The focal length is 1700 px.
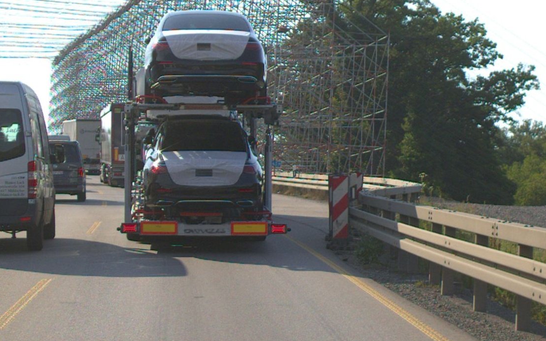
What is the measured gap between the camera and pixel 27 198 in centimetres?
2494

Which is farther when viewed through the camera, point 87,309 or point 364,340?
point 87,309

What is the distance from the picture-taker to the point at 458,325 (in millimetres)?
15284

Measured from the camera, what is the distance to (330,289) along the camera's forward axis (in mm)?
19483

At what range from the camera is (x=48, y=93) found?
2695 cm

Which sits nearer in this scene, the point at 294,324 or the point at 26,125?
the point at 294,324

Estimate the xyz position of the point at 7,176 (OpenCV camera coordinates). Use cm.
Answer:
(-390, 9, 2492)

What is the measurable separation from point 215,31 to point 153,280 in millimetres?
5907

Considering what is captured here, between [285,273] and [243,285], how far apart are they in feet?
6.17

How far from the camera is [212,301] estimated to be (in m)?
17.6

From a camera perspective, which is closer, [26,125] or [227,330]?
[227,330]

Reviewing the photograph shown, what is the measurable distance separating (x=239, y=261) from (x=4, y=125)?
4001 millimetres

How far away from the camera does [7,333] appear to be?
1440cm

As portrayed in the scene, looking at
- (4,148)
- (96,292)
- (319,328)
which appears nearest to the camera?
(319,328)

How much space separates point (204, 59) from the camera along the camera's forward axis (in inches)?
993

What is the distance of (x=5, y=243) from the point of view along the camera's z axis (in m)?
28.5

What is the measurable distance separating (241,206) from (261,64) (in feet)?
7.06

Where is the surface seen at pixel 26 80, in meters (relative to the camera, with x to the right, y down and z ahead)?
(-3.67, -1.32, 25.19)

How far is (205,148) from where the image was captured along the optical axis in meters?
25.5

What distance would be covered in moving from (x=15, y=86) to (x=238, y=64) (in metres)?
3.32

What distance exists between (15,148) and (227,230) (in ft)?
11.1

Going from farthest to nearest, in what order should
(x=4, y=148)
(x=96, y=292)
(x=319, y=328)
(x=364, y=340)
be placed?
(x=4, y=148)
(x=96, y=292)
(x=319, y=328)
(x=364, y=340)

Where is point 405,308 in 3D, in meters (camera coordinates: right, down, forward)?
(1.33, 1.37, 16.97)
